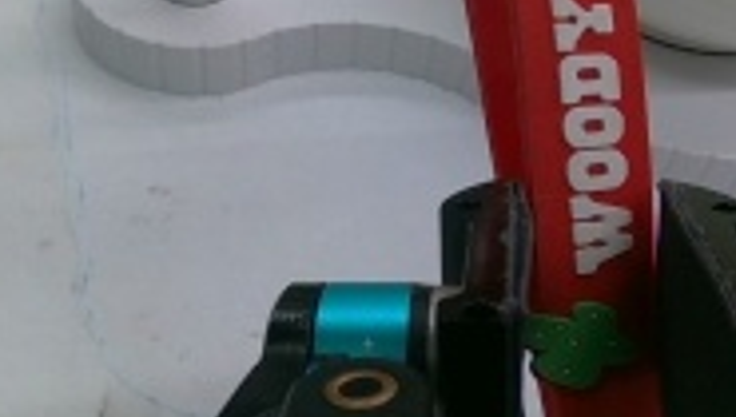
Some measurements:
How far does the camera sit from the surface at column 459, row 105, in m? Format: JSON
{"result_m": 0.236}

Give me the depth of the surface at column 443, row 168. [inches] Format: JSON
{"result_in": 8.7}

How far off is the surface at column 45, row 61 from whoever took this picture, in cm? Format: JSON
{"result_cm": 23.0}

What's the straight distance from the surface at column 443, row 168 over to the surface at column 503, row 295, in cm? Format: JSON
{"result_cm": 14.3}

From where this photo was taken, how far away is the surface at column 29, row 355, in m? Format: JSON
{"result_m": 0.180}

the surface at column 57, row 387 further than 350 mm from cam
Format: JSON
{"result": false}

